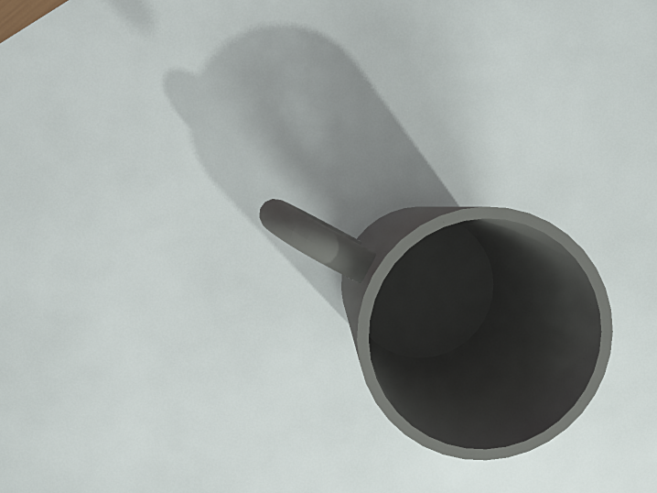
Operator: Order the spot at pixel [420, 436] and the mug at [466, 321] by distance to the camera: which is closest?
Robot: the spot at pixel [420, 436]
Operator: Tell me how far it is between the mug at [466, 321] and the spot at pixel [339, 366]. I need it in inches.
Robot: 2.2in
Operator: Length of the straight line joining the spot at pixel [220, 425] and the spot at pixel [284, 332]? I need it in inches.
Robot: 1.9in
Operator: What depth does the camera see the spot at pixel [59, 309] at? I need it in inches.
Robot: 8.6in
Operator: What's the range from the camera to the spot at pixel [220, 425]? I need it in inches.
Robot: 8.8in
Operator: Find the depth of the spot at pixel [284, 332]. I need it in inches.
Robot: 8.7in
